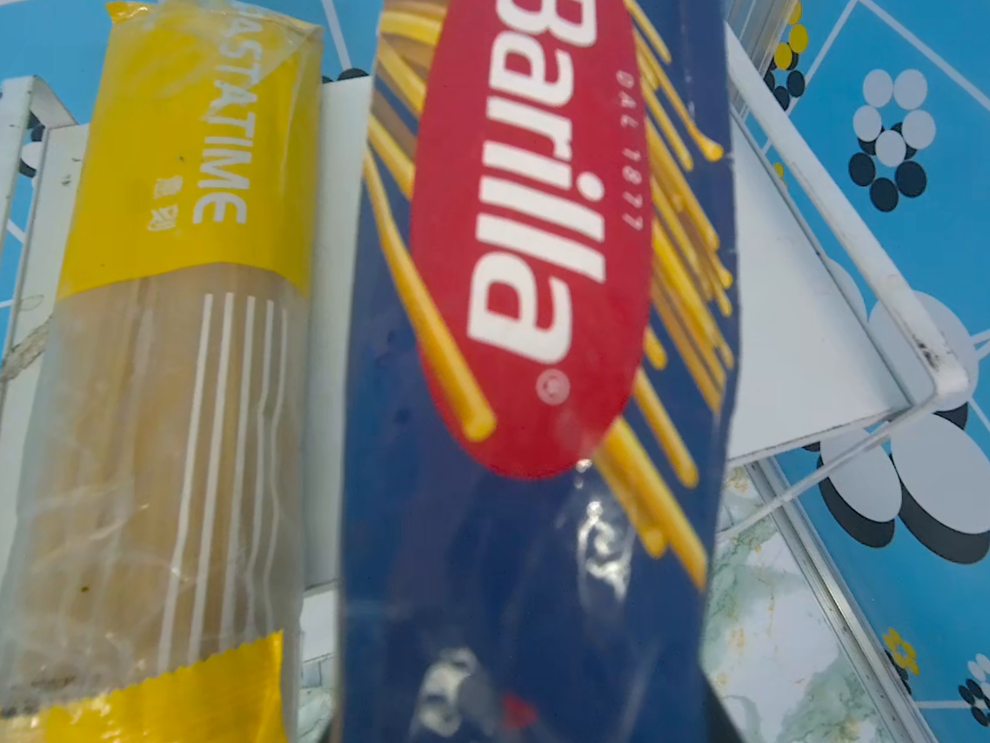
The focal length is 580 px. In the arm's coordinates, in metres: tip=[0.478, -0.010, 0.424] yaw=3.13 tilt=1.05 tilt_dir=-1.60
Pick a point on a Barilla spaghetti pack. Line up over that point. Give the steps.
Barilla spaghetti pack: pixel (531, 728)
Spot straight below the gripper: (507, 651)
Error right in the image ≈ 0.001 m
Error up in the image ≈ -0.011 m
Image right, in the arm's axes = (cos(yaw), sin(yaw)) = (cos(3.13), sin(3.13)) = (-1.000, 0.012)
Image up, in the arm's axes = (-sin(yaw), cos(yaw)) = (-0.012, -1.000)
Move = error right × image right + error up × image up = 0.001 × (-1.000, 0.012) + (-0.011) × (-0.012, -1.000) = (-0.001, 0.011) m
New position = tip + move = (0.478, -0.010) + (-0.001, 0.011) = (0.477, 0.001) m
Length of the move = √((-0.001)² + 0.011²) = 0.011 m
Lined up to begin with (within 0.02 m)? 0.011 < 0.02, so yes
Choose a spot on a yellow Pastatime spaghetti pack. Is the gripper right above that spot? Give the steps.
Yellow Pastatime spaghetti pack: pixel (137, 711)
Spot straight below the gripper: (507, 651)
Error right in the image ≈ -0.074 m
Error up in the image ≈ -0.009 m
Image right, in the arm's axes = (cos(yaw), sin(yaw)) = (cos(3.13), sin(3.13)) = (-1.000, 0.012)
Image up, in the arm's axes = (-sin(yaw), cos(yaw)) = (-0.012, -1.000)
Move = error right × image right + error up × image up = -0.074 × (-1.000, 0.012) + (-0.009) × (-0.012, -1.000) = (0.074, 0.008) m
New position = tip + move = (0.478, -0.010) + (0.074, 0.008) = (0.552, -0.002) m
Length of the move = √(0.074² + 0.008²) = 0.074 m
Lined up (within 0.02 m)? 0.074 ≥ 0.02, so no
